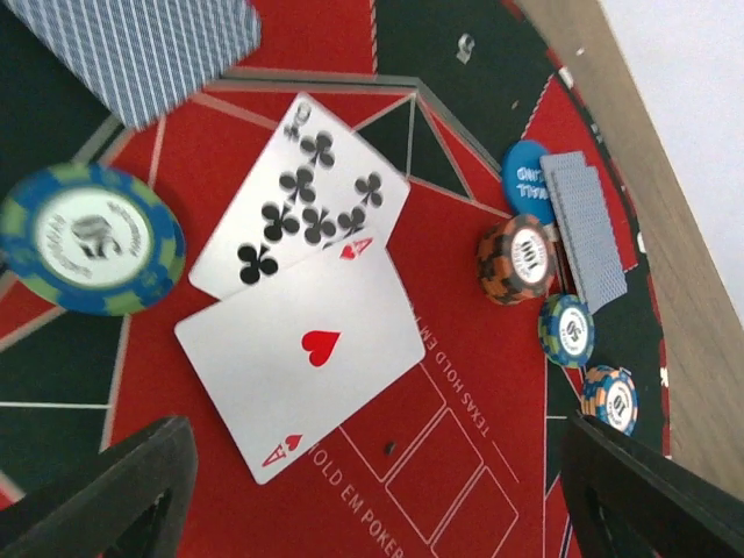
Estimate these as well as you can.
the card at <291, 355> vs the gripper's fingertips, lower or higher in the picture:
Higher.
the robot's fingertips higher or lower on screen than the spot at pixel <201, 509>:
Higher.
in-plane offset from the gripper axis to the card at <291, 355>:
Left: 3.0 cm, down: 2.1 cm.
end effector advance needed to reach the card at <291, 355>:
6.1 cm.
